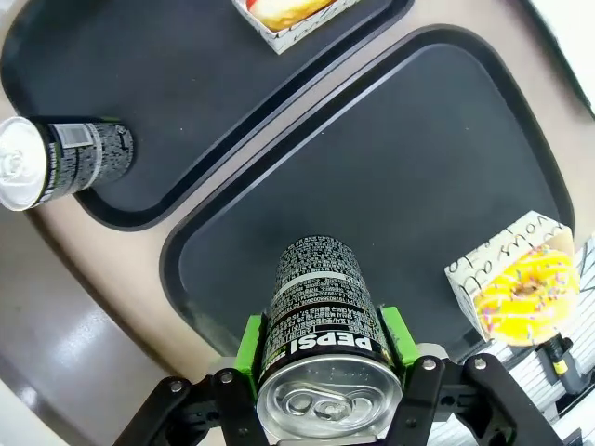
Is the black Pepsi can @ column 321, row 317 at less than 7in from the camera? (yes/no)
yes
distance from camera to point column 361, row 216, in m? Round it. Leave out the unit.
0.26
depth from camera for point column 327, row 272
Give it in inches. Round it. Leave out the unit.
6
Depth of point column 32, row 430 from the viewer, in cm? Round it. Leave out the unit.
33
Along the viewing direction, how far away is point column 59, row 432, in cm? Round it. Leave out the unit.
31
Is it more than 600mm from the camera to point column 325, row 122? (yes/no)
no
